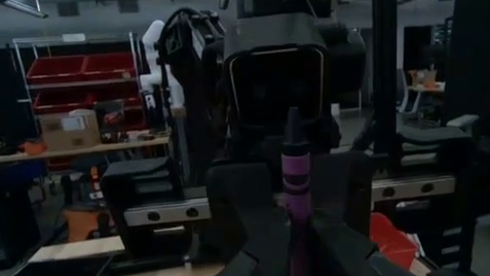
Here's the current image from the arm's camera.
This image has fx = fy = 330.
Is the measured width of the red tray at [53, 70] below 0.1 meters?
Nope.
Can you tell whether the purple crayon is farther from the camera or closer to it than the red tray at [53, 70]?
Closer.
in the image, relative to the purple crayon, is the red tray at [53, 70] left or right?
Left.
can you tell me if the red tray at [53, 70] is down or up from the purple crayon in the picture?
Up.
